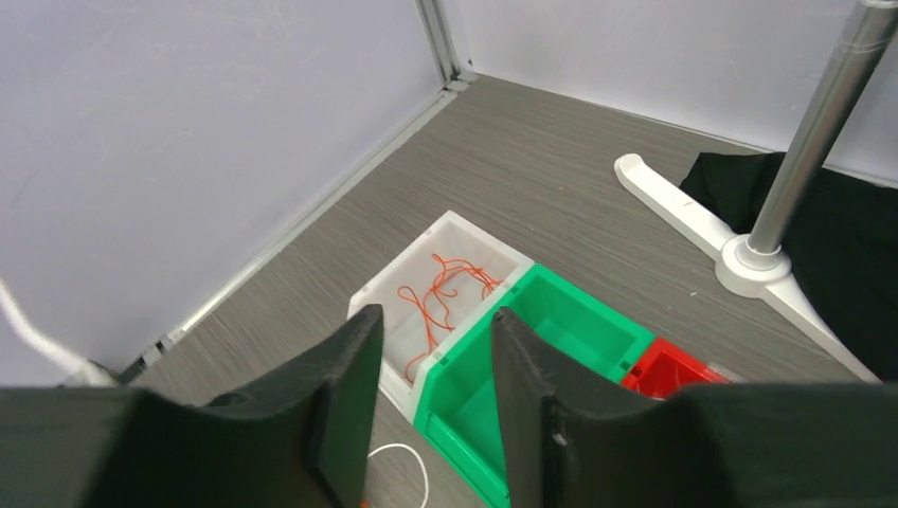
(1) With sorted(objs, key=lambda o: o.x), would the red plastic bin at (665, 369) appear before or after a detection at the image's centre column?
A: before
B: after
Solution: B
(2) Would the NumPy slice img[:, :img.shape[1] // 2] include the part of the red plastic bin at (665, 369)?
A: no
B: yes
Solution: A
